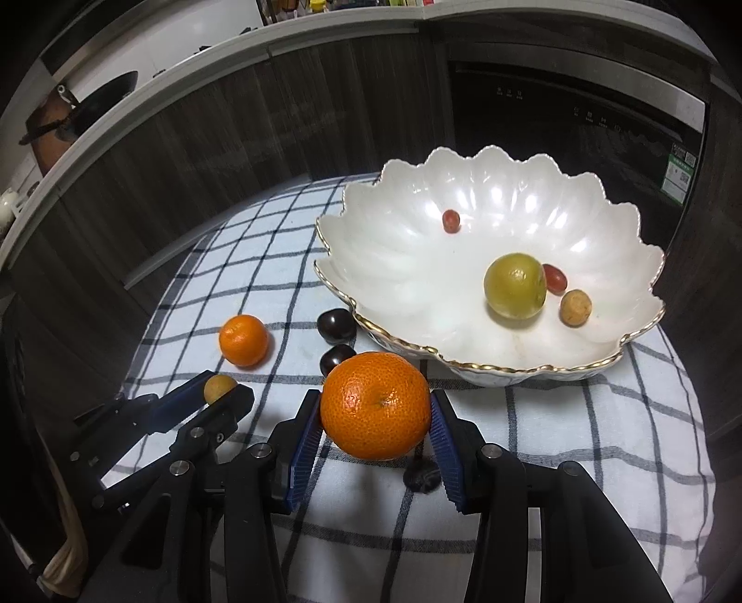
camera-nearest of the orange located at [374, 407] and the green fruit located at [514, 279]: the orange
depth order the bowl vs the small dark fruit located at [336, 350] - farther: the bowl
the orange located at [374, 407] est. width: 0.043 m
